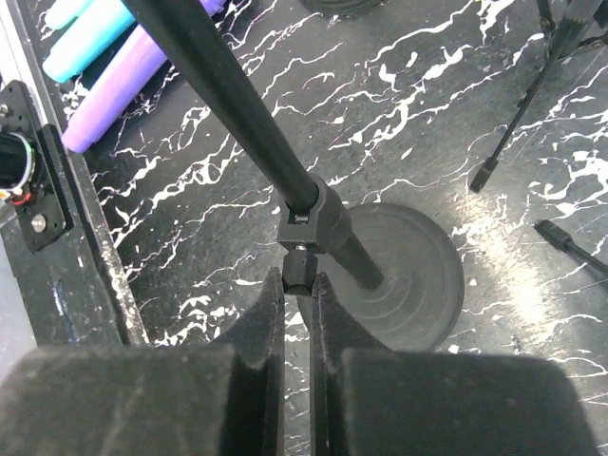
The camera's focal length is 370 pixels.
The thin black pole at (178, 24) — depth (inches)? Tell me briefly.
Answer:
2.7 inches from the camera.
To get my fingers lined up with the thin black pole at (178, 24), which way and how far do I move sideways (inches)? Answer in a sentence.
Answer:
I'd say 0.9 inches left.
tool tip to the tripod stand at (395, 271), distance please
Use inches. Tell me briefly.
Answer:
Close to 4.8 inches.
